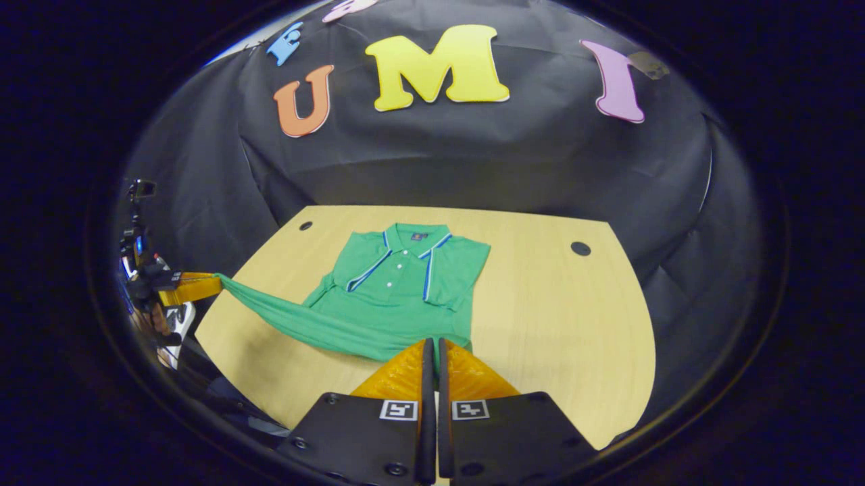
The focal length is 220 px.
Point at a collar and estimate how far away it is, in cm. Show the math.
Location: (436, 230)
Edge pixels: (383, 240), (445, 242)
Apparent span = sqrt((445 - 383)**2 + (242 - 240)**2) = 62 px
Physical span ~ 16.2 cm
Distance = focal length * physical span / apparent span = 220 * 16.2 / 62 = 57.5 cm
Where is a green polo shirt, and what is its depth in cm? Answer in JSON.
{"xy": [392, 299], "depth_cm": 40.8}
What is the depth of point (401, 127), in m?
0.493
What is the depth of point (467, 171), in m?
0.548
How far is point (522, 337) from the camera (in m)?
0.310
